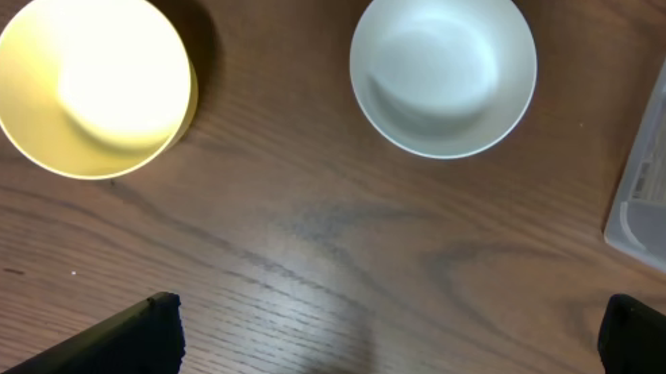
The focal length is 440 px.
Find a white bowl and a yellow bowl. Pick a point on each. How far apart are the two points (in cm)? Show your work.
White bowl: pixel (443, 66), depth ≈ 32.1 cm
Yellow bowl: pixel (92, 80), depth ≈ 30.5 cm
Offset across the image ≈ 24.8 cm
Depth offset = 32.1 - 30.5 = 1.6 cm
Straight-line distance = √(offset across the image² + depth offset²) = √(24.8² + 1.6²) = 24.9 cm
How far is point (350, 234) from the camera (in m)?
0.319
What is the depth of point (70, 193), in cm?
30.8
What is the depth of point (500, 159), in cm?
32.6
